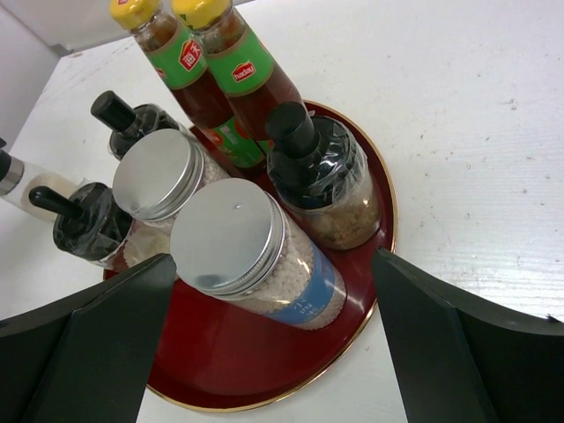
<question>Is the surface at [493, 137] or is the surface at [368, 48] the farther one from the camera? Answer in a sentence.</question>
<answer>Of the surface at [493, 137] and the surface at [368, 48], the more remote from the camera is the surface at [368, 48].</answer>
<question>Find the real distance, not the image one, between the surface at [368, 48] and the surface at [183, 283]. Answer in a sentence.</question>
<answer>As the crow flies, the surface at [368, 48] to the surface at [183, 283] is 32.2 centimeters.</answer>
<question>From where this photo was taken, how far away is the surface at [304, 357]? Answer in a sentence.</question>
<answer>The depth of the surface at [304, 357] is 27.1 centimeters.</answer>
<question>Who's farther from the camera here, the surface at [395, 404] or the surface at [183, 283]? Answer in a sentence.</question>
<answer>Measured from the camera, the farther of the surface at [395, 404] and the surface at [183, 283] is the surface at [183, 283].</answer>
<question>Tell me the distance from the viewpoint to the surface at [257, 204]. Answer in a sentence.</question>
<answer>Measured from the camera, the surface at [257, 204] is 16.1 centimeters away.</answer>
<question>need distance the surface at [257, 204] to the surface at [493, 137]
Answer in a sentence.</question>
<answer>As the crow flies, the surface at [257, 204] to the surface at [493, 137] is 23.5 centimeters.</answer>
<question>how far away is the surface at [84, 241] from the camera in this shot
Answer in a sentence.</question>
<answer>The camera sees the surface at [84, 241] at a depth of 26.3 centimeters.</answer>
